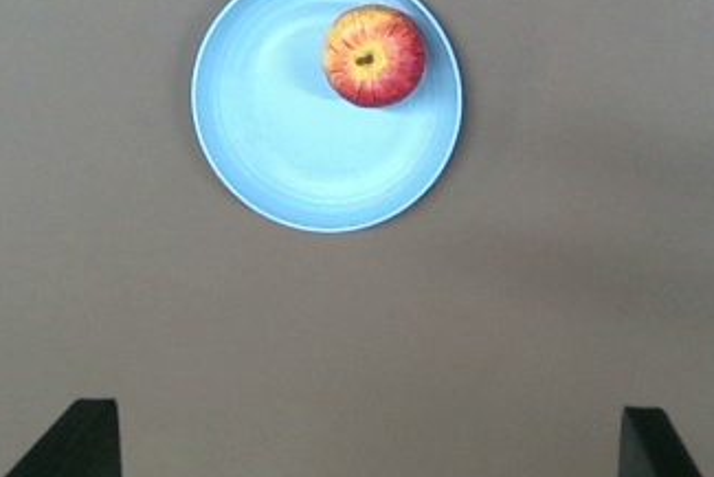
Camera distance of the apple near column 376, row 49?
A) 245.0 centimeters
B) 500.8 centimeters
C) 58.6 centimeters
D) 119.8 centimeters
C
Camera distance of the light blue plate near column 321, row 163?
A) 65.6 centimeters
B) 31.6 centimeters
A
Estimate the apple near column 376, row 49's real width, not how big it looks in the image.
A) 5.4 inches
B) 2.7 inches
B
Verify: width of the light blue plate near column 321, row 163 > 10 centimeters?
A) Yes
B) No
A
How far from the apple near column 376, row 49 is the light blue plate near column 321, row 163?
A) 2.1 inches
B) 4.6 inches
B
